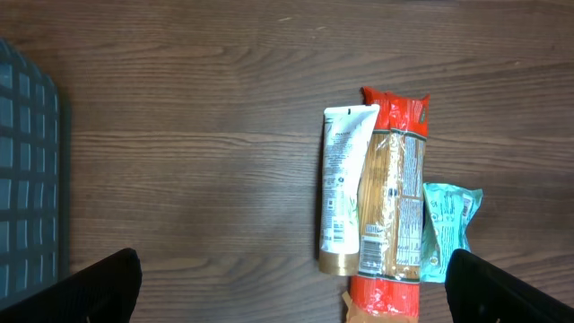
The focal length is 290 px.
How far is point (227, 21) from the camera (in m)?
0.41
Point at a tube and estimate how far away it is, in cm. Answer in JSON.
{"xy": [350, 120], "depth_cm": 37.3}
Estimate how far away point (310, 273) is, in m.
0.38
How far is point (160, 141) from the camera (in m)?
0.38
